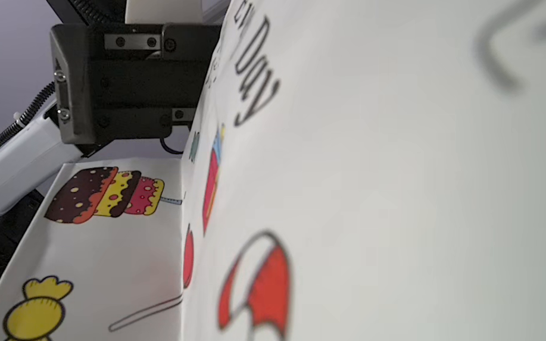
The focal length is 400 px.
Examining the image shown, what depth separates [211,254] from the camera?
0.098 meters

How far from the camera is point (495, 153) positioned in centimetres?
4.7

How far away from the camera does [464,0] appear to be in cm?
5.2

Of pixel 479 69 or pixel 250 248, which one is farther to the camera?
pixel 250 248

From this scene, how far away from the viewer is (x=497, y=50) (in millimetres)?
49

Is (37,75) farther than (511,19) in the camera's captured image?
Yes

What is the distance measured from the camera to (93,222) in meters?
0.150

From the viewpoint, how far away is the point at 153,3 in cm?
21.5

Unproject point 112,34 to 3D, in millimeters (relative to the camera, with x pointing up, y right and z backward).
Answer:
(72, -90, -212)

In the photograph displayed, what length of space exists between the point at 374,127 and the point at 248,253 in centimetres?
3.4

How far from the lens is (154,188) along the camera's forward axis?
17.3 centimetres

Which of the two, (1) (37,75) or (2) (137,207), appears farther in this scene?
(1) (37,75)

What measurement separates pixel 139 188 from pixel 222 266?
0.321ft

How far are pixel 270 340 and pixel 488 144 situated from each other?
0.136 ft

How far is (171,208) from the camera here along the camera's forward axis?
0.164 meters

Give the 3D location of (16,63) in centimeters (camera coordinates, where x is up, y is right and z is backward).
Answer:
(18.1, -46.0, -64.6)

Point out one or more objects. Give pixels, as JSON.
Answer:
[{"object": "big bag", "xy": [483, 261]}]

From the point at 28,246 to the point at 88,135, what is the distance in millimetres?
103
